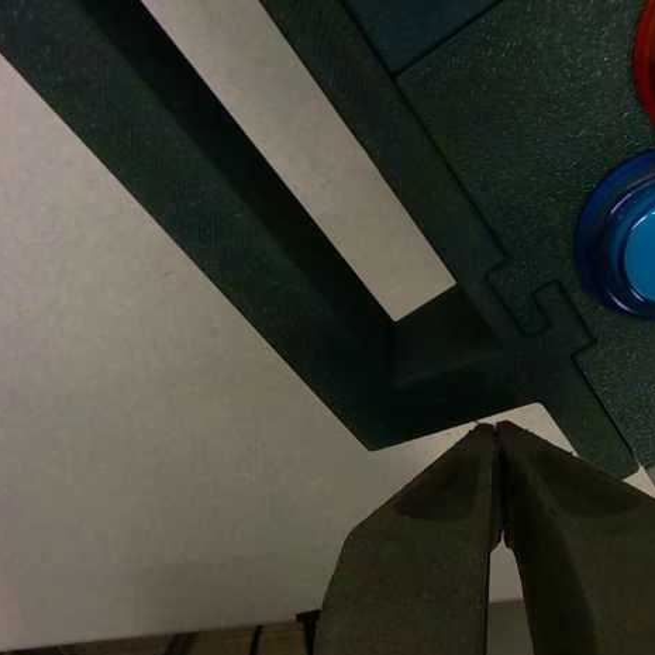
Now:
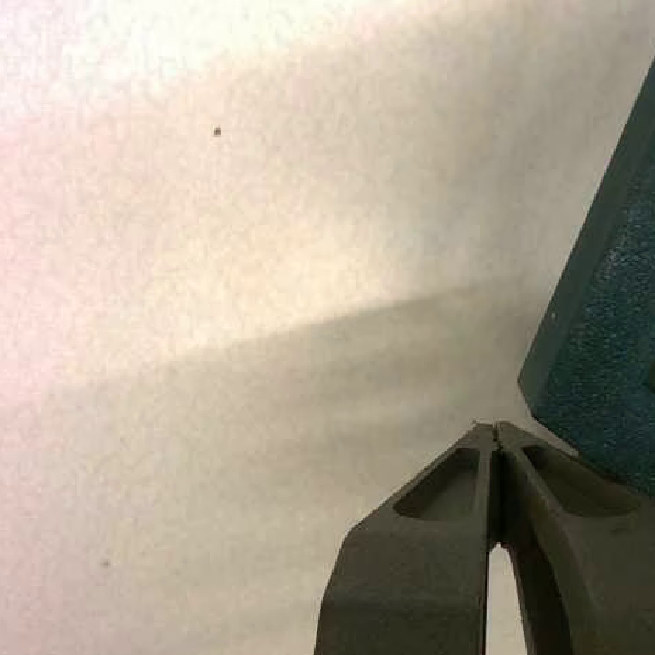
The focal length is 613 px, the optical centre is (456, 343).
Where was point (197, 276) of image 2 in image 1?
out of view
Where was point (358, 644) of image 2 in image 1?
on the gripper
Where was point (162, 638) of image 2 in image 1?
out of view
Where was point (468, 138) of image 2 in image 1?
out of view
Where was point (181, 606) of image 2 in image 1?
out of view
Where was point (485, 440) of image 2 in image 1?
on the gripper
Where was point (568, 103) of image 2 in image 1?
out of view
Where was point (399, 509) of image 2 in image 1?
on the gripper
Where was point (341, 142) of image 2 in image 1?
out of view
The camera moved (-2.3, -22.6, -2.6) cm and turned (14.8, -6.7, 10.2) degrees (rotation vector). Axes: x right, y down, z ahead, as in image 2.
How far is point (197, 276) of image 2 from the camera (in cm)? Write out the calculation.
Same point in image 1: out of view, so can't triangulate
Depth ~ 17.6 cm
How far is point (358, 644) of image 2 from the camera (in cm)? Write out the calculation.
Same point in image 1: it moves with the camera, so can't triangulate
Depth ~ 6.8 cm
